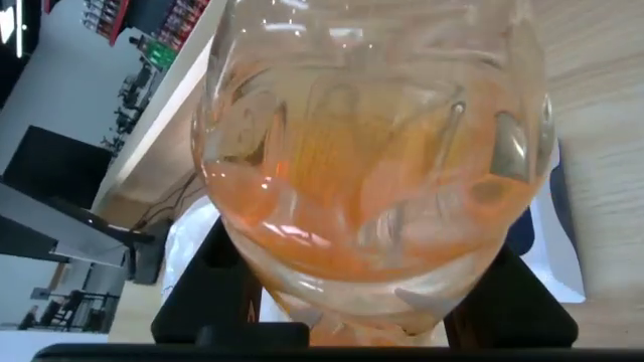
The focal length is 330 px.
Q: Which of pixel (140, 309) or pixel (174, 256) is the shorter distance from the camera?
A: Pixel (174, 256)
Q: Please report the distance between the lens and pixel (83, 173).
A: Approximately 279.7 centimeters
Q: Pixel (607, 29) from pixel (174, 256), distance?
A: Approximately 48.6 centimeters
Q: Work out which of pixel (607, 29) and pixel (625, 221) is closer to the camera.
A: Pixel (625, 221)
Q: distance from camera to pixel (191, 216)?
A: Approximately 44.5 centimeters
